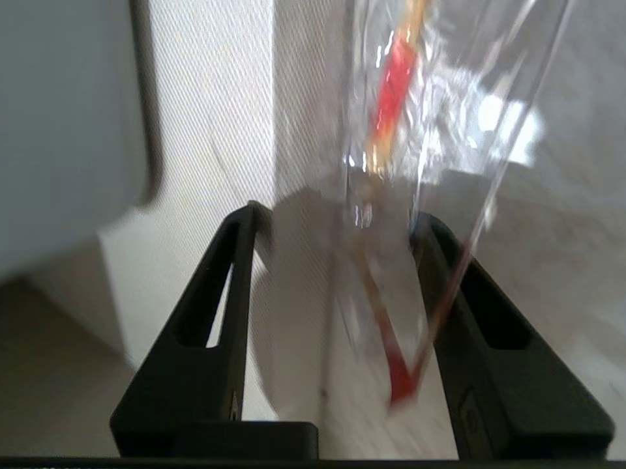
What's the spatial distance between the spot at (211, 56) and the spot at (407, 219)? (Unit: metres) roughly 0.09 m
How far from the camera would you say the spot at (186, 204) is? (Unit: metres) roughly 0.20 m
What's the straight distance from the spot at (260, 102) over to the spot at (145, 189)? (Unit: metres) roughly 0.09 m
